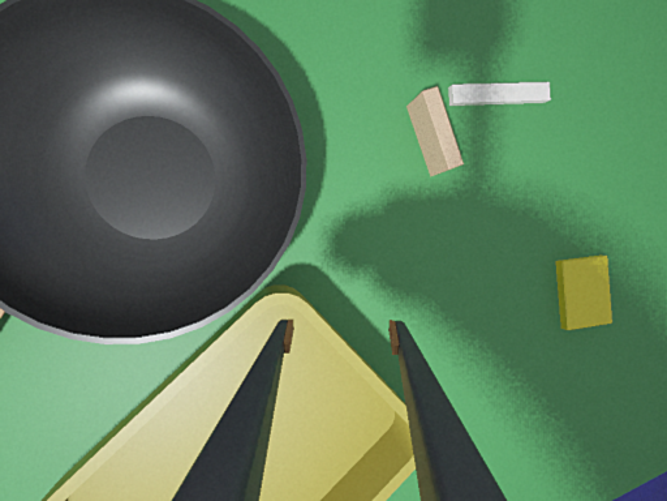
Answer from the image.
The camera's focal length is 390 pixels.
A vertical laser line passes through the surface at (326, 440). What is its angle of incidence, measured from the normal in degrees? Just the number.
0
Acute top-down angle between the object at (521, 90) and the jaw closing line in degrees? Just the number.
6
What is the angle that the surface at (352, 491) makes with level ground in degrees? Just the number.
90
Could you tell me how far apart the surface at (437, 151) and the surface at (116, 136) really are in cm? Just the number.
21
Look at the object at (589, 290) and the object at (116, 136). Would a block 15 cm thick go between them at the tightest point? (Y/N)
Y
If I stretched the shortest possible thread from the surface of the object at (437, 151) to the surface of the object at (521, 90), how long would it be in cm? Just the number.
2
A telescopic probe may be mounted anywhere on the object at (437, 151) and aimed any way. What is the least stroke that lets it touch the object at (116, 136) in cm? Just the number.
9
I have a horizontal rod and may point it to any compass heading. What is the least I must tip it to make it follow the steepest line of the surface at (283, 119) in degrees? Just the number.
65
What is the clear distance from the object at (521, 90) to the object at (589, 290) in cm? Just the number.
12
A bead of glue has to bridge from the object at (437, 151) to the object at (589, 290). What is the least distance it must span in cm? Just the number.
12
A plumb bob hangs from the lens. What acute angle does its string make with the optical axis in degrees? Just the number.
10
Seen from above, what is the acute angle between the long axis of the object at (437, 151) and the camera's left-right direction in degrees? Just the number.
69
